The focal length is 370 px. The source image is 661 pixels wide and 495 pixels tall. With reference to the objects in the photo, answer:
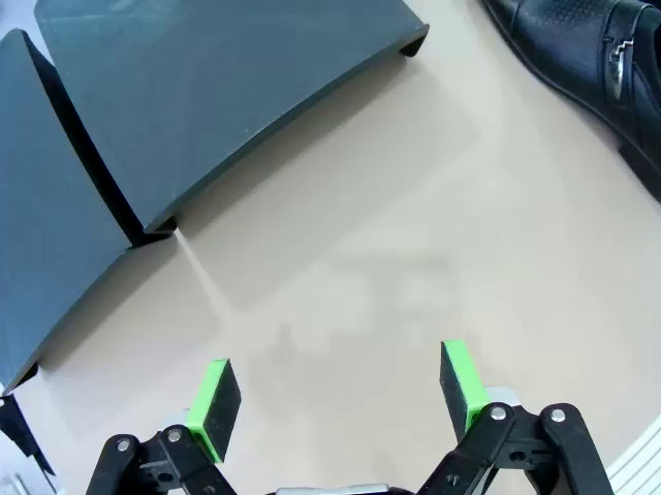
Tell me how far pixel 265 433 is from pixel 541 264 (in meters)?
0.227

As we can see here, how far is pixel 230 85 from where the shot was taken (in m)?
0.199

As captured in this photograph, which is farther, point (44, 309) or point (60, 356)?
point (60, 356)

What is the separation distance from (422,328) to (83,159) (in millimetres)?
254

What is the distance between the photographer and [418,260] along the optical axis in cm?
24.3

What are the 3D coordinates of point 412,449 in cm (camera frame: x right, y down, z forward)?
(5.5, 13.4, 23.1)

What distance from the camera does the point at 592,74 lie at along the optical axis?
0.188m

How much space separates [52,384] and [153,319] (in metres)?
0.160

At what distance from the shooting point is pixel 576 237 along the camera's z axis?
0.743 feet

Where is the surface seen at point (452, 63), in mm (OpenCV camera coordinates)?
(91, -145, 251)

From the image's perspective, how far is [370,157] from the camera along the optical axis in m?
0.254

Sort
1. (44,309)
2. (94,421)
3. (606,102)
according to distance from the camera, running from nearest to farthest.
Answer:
(606,102) < (44,309) < (94,421)

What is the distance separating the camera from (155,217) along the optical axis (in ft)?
0.683

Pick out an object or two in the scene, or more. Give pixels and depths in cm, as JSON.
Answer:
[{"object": "stand", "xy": [208, 93], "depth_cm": 19.9}]

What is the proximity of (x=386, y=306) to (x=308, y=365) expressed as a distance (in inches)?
2.62

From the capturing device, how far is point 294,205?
25.9 cm

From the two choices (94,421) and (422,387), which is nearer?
(422,387)

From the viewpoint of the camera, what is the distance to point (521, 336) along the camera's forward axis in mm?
227
